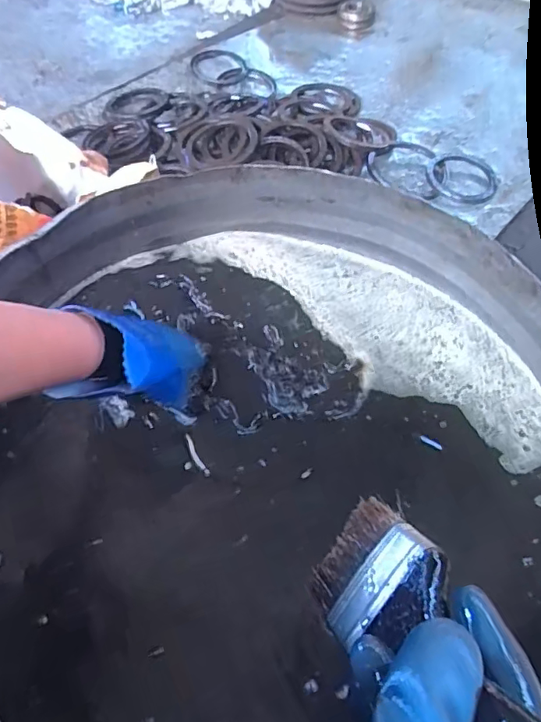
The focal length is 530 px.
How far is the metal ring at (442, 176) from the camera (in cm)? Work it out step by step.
Edges: (426, 172), (498, 187)
Physical size ≈ 14.7 cm
Size in the image = √((498 - 426)² + (187 - 172)²) = 74 px
Depth = focal length · physical size / size in the image = 530 · 14.7 / 74 = 105.3 cm
